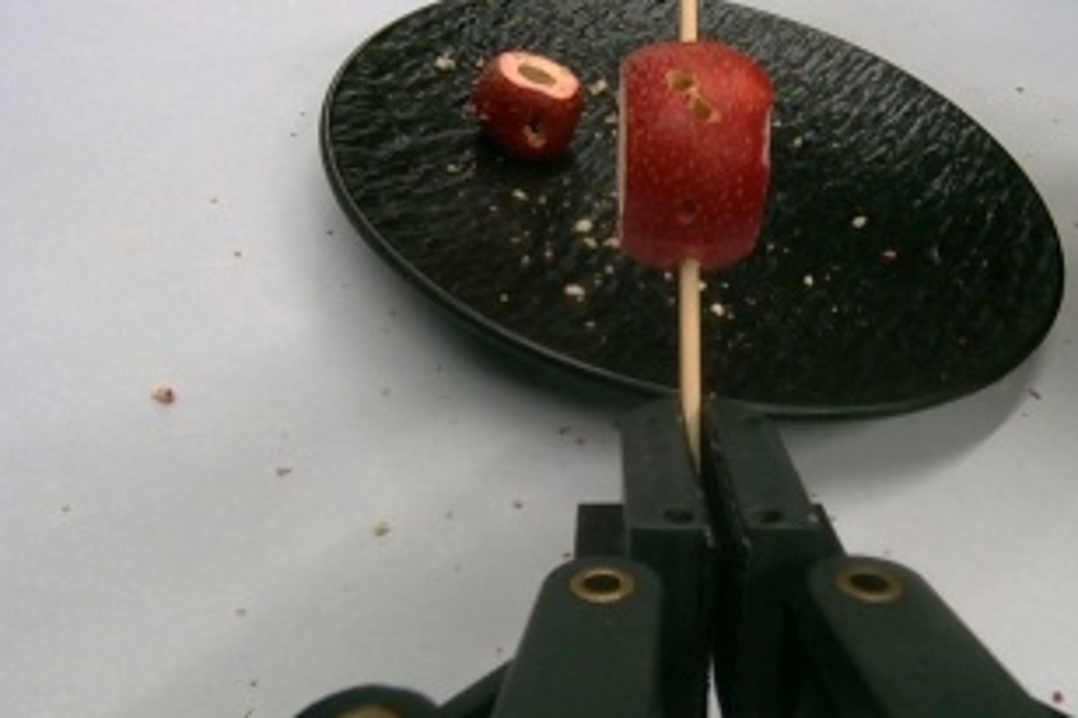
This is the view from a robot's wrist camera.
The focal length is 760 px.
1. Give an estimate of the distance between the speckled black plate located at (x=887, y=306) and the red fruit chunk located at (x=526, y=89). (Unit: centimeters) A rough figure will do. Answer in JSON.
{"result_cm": 11}
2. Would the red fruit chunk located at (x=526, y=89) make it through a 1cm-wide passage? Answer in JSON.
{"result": false}
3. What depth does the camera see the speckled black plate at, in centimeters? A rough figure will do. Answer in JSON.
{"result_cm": 20}
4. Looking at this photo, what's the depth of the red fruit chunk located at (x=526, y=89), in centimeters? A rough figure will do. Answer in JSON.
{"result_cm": 20}
